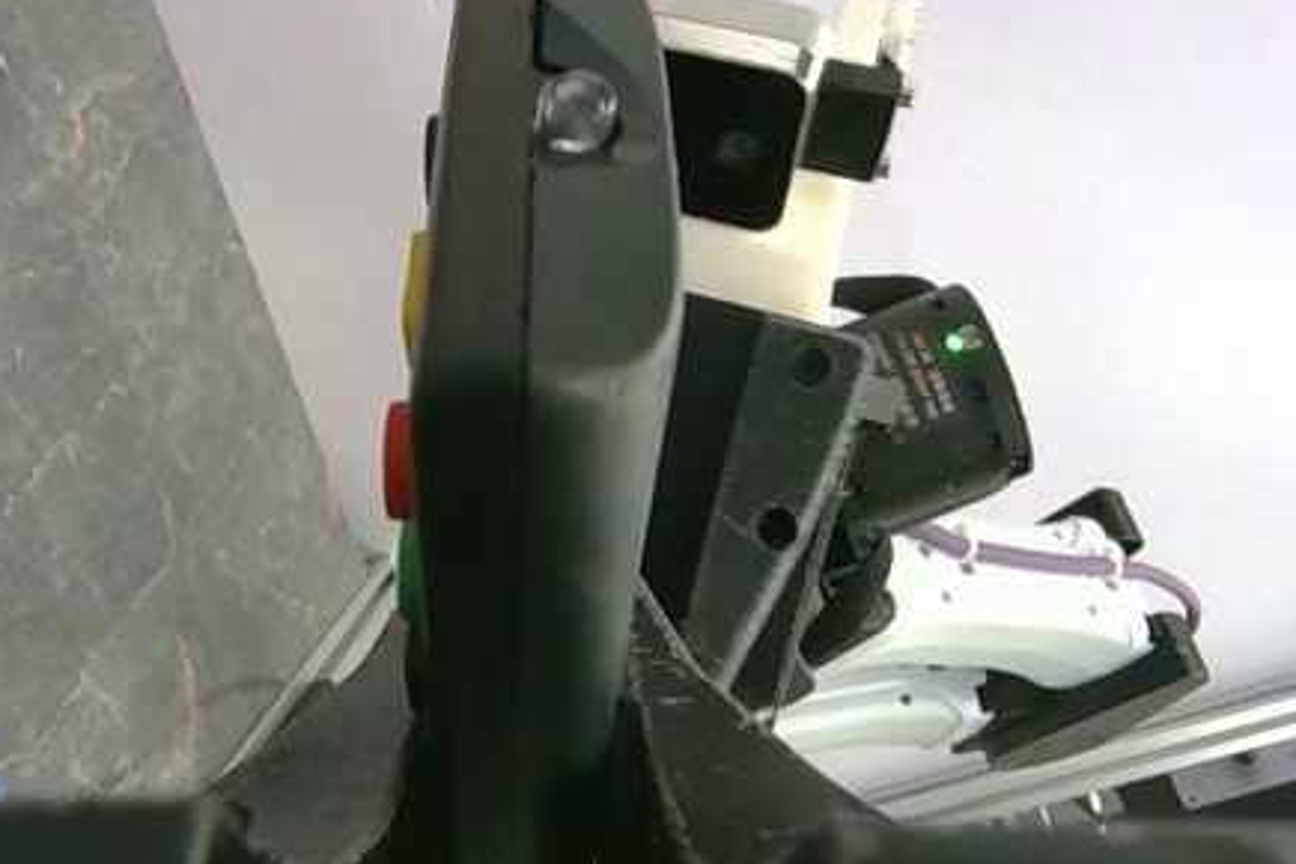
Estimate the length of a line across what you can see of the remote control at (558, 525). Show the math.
Physical span ≈ 1.3 cm
Edge pixels: (414, 511), (645, 535)
Span in the image = √((645 - 414)² + (535 - 511)²) = 232 px
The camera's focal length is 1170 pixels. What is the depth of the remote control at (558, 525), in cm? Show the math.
Depth = focal length × physical span / span in the image = 1170 × 1.3 / 232 = 6.6 cm
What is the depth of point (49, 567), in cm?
43.2
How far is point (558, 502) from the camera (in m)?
0.061
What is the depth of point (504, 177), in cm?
6.5
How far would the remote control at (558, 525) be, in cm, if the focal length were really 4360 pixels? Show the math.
Depth = focal length × physical span / span in the image = 4360 × 1.3 / 232 = 24.4 cm
